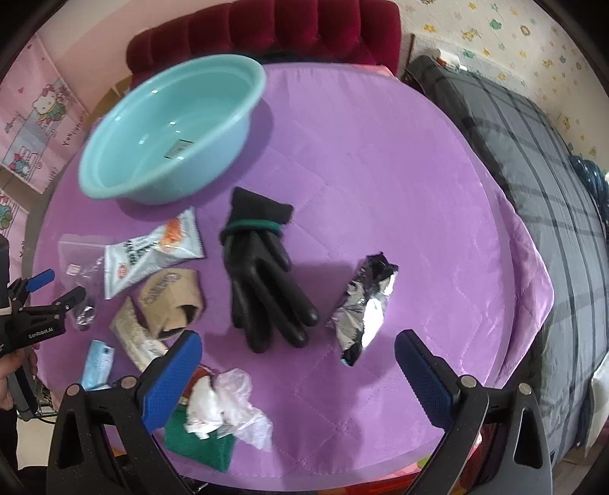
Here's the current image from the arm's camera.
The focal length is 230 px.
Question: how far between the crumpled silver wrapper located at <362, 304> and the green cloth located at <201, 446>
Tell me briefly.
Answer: 8.4 inches

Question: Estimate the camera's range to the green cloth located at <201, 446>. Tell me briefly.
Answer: The green cloth located at <201, 446> sits about 6.6 inches away.

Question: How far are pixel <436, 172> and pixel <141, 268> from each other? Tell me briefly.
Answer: That's roughly 14.4 inches.

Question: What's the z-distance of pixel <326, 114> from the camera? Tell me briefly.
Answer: The camera is 11.3 inches from pixel <326, 114>.

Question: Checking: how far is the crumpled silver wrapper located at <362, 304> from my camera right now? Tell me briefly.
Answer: 7.1 inches or so.

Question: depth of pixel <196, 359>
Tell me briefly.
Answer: 4.0 inches from the camera.

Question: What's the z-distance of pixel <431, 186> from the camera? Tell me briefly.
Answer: The camera is 9.4 inches from pixel <431, 186>.

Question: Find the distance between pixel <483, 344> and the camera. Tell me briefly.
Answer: That's 7.2 inches.

